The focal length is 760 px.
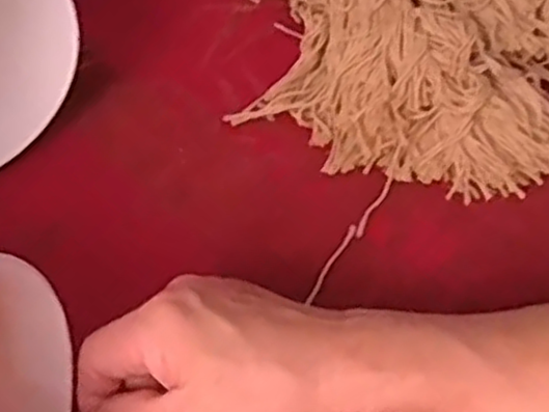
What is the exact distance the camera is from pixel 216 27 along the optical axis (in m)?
0.54

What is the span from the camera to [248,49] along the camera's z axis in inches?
20.93

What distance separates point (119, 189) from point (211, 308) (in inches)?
6.36

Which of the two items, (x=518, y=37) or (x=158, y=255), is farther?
(x=518, y=37)

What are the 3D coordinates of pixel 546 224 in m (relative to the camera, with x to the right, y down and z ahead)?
(0.157, 0.011, 0.436)

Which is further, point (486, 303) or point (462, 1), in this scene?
point (462, 1)

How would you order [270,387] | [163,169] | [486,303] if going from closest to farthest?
[270,387] → [486,303] → [163,169]

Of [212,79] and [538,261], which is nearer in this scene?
[538,261]

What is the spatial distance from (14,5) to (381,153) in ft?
0.83

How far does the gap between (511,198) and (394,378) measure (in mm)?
169

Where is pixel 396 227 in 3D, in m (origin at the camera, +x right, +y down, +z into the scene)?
(0.070, 0.012, 0.434)

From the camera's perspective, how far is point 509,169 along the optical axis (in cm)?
44.1

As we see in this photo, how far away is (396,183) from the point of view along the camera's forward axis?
1.485ft

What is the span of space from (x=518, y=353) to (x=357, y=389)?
7.0cm

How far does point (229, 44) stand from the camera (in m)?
0.53

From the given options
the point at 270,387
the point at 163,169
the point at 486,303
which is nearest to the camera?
the point at 270,387

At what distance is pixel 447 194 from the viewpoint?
447 millimetres

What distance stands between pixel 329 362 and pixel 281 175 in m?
0.17

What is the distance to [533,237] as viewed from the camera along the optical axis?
432mm

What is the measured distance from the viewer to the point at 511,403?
320mm

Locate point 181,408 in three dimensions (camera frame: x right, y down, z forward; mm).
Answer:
(-38, 82, 318)

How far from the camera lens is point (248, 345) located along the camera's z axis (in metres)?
0.32

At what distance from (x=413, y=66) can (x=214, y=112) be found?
0.13 meters
